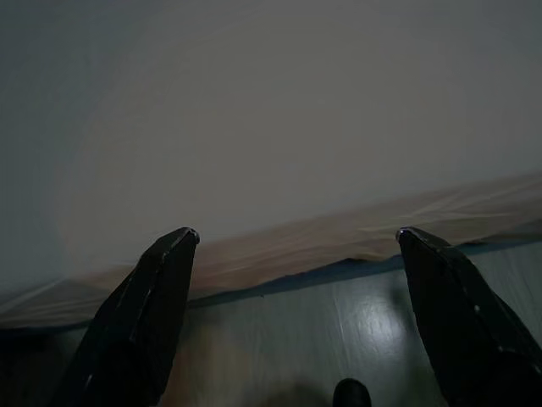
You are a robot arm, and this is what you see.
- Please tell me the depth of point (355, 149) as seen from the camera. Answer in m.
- About 0.319 metres.
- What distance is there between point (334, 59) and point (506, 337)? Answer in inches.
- Around 13.7 inches, point to point.
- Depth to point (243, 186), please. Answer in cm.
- Depth: 32.5 centimetres.
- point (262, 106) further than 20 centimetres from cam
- yes
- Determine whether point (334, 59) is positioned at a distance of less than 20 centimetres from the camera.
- no
